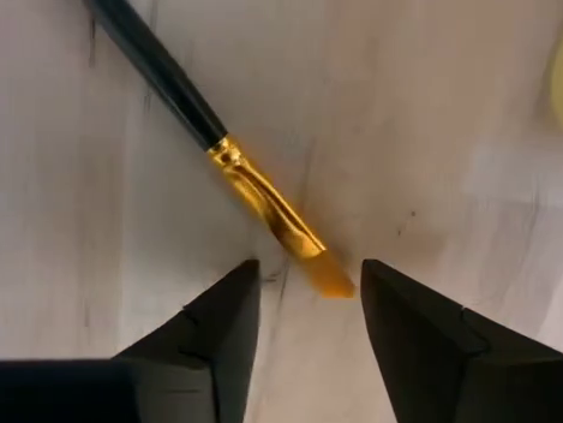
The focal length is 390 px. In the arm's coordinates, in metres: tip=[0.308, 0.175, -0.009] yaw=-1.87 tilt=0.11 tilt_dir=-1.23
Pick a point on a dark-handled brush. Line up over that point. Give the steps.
Dark-handled brush: pixel (157, 72)
Going straight down, the gripper lands at: (319, 279)
Offset right in the image ≈ -0.039 m
Offset up in the image ≈ 0.054 m
Image right, in the arm's axes = (cos(yaw), sin(yaw)) = (cos(-1.87), sin(-1.87)) = (-0.295, -0.956)
Image up, in the arm's axes = (-sin(yaw), cos(yaw)) = (0.956, -0.295)
Move = offset right × image right + offset up × image up = -0.039 × (-0.295, -0.956) + 0.054 × (0.956, -0.295) = (0.063, 0.021) m
New position = tip + move = (0.308, 0.175) + (0.063, 0.021) = (0.371, 0.196) m
Distance to move = √(0.063² + 0.021²) = 0.066 m
Already lined up (within 0.02 m)? 0.066 ≥ 0.02, so no
